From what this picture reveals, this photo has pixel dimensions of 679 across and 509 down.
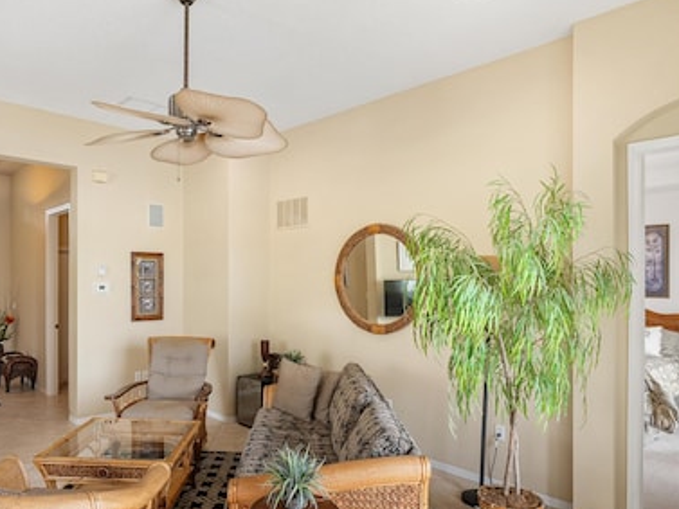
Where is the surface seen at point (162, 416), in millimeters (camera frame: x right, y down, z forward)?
(-1416, 1290, 3718)

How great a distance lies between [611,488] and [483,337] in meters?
1.28

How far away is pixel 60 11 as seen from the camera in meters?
2.69

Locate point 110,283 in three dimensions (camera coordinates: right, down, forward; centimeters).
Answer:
(-240, 30, 483)

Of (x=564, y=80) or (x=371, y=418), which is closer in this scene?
(x=371, y=418)

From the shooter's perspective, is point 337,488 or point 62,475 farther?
point 62,475

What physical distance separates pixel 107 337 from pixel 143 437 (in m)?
1.98

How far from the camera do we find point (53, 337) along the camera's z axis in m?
5.90

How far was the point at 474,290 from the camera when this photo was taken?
2513mm

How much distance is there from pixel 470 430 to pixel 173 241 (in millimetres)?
3585

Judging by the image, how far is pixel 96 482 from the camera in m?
2.58

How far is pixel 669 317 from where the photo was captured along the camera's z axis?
6.12m

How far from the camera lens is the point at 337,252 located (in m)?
4.69

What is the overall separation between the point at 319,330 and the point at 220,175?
192 cm

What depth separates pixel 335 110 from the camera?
15.3ft

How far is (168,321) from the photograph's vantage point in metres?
5.27

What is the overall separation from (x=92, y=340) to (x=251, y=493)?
3.39 m

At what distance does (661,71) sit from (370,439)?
253 centimetres

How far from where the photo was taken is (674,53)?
2.89 metres

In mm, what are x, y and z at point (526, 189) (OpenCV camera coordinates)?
(1245, -439, 3533)

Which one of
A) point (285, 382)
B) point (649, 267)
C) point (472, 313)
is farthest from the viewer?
point (649, 267)

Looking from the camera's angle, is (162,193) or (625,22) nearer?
(625,22)

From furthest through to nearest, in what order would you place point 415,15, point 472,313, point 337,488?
point 415,15
point 472,313
point 337,488
